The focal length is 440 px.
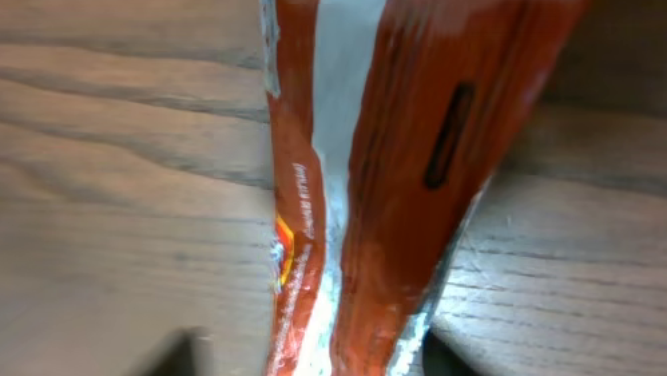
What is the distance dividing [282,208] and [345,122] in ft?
0.08

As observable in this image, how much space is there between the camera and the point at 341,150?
75 millimetres

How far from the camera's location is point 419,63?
0.220 feet

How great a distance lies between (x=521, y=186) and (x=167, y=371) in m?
0.07

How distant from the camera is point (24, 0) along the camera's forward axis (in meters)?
0.09

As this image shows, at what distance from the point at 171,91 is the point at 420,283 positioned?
0.219 feet

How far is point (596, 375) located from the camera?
113 mm

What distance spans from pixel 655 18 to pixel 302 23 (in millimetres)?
54

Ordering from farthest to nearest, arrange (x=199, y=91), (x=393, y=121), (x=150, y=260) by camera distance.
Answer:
1. (x=150, y=260)
2. (x=199, y=91)
3. (x=393, y=121)

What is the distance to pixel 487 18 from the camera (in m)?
0.07

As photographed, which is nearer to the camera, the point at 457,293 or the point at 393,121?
the point at 393,121

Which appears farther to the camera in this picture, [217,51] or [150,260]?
[150,260]

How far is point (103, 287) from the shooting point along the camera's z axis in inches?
5.50

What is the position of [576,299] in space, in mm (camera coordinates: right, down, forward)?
(55, 25, 102)

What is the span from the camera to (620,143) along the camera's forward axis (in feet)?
0.27

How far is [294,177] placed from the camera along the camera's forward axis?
0.08 meters

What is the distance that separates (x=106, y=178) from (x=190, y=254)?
0.03 meters

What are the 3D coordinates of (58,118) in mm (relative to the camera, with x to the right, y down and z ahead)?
(-71, -18, 105)

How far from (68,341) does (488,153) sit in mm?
174

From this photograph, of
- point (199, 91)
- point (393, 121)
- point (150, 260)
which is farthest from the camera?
point (150, 260)

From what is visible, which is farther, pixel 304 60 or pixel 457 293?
pixel 457 293

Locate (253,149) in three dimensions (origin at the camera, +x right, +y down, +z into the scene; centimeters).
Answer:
(-1.9, -0.9, 9.9)

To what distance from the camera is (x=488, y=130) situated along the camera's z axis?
0.07m
